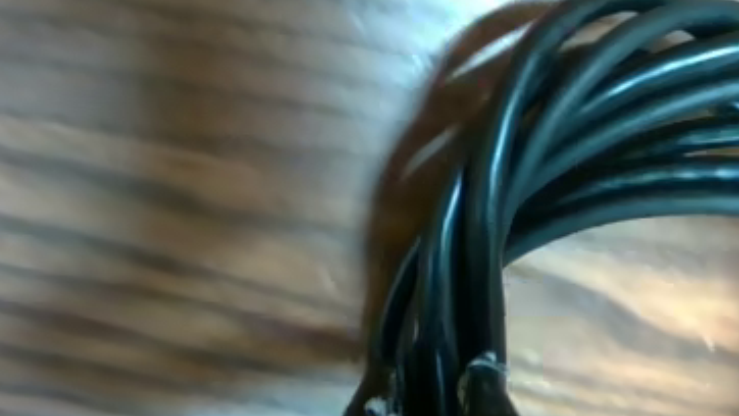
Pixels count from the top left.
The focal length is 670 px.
hey which is further back, the point at (709, 404) or the point at (566, 76) Looks like the point at (709, 404).
depth from camera for the point at (158, 394) 0.108 m or so.
How far does the camera sit from the point at (435, 1)? Its depth is about 0.100 m.
How far is the point at (282, 188) from the point at (158, 394)? They're about 0.037 m apart.
Depth of the point at (282, 188) from the viewer? That's 0.104 m.
Let me know the depth of the point at (217, 294). Depth: 0.106 m.
